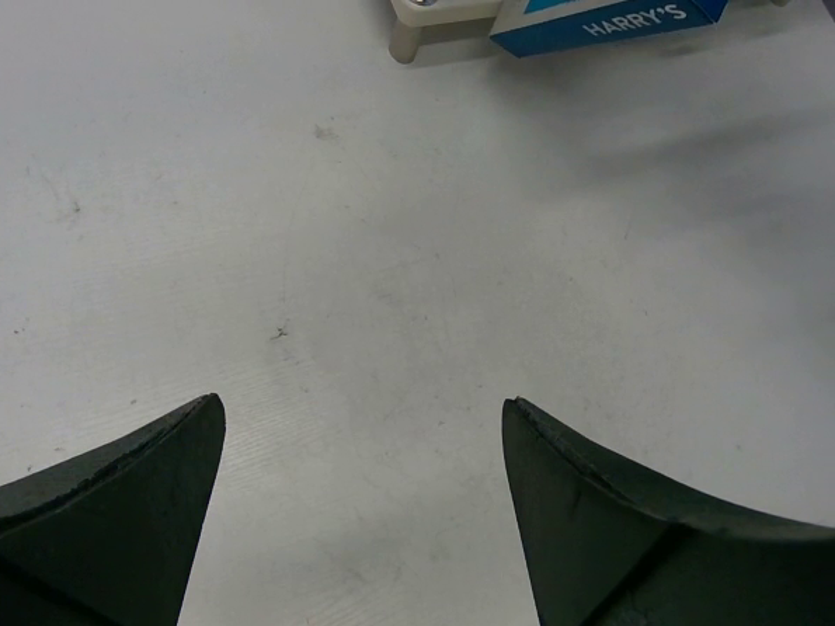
- Where does the blue pack at [531, 27] sit, left or right, with respect to the gripper?
- right
- What advance is still needed to bring the fingertips level with the blue pack at [531, 27]?
- around 32.1 cm
